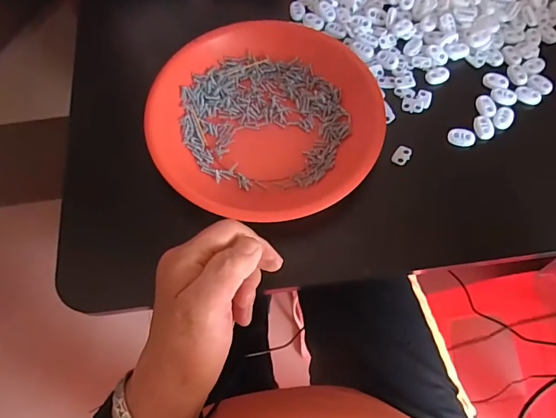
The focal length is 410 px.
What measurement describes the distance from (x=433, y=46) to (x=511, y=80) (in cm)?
7.9

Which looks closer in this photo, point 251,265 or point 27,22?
point 251,265

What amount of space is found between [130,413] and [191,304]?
76 mm

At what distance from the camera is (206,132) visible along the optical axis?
14.04 inches

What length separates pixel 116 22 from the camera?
0.488 meters

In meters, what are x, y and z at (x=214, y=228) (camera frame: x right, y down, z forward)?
(-0.040, 0.012, 0.256)

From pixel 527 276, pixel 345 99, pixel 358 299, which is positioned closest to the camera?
pixel 345 99

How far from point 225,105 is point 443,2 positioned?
238mm

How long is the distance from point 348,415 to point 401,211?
250 mm

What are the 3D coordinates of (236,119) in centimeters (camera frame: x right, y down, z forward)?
(-3.7, -8.0, 36.3)

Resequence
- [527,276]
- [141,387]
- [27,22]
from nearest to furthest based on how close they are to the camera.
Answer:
[141,387] → [527,276] → [27,22]

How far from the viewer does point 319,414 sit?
0.348 m

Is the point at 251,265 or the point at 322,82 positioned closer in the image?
the point at 251,265

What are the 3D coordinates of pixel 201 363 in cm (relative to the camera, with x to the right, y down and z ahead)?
(-4.2, 8.4, 22.2)

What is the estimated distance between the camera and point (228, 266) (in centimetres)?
23.1

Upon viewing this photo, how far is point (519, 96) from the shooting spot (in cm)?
37.3

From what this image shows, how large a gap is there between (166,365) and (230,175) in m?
0.164

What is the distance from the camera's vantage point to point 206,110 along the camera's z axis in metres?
0.363

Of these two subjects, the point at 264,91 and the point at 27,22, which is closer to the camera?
the point at 264,91

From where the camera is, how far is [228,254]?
0.237 m

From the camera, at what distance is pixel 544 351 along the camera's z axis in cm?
58.1

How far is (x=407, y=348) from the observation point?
0.381 m

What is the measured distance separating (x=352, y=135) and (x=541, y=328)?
49.0 centimetres
